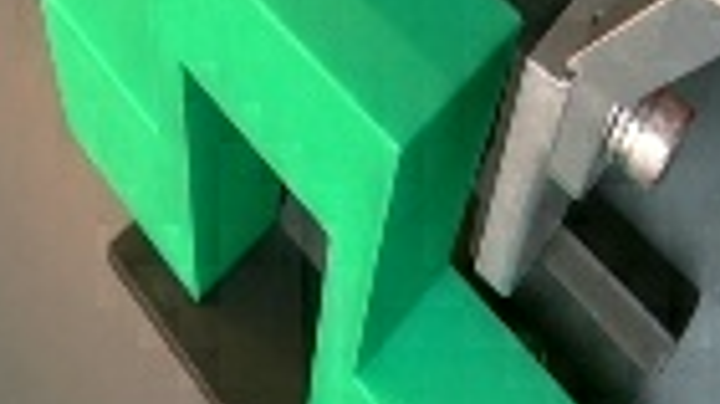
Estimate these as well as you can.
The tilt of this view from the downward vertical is 27 degrees.
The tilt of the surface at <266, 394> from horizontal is 53 degrees.
